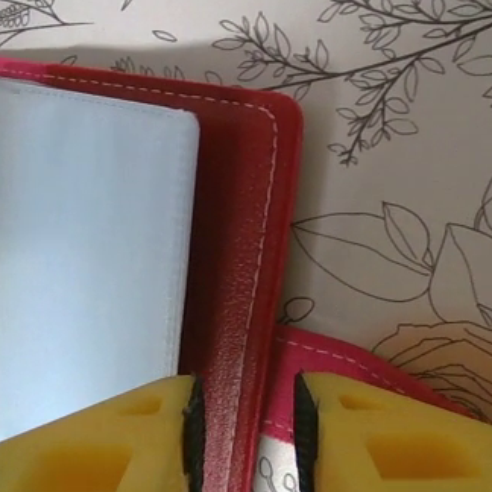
Prompt: What's the camera depth reading for the red stitched card holder near (249,141) in cm?
Response: approximately 9.8 centimetres

Prompt: In the wrist image, what vertical offset does the red stitched card holder near (249,141) have from the end effector's pointing axis in cm?
Response: up 3.5 centimetres

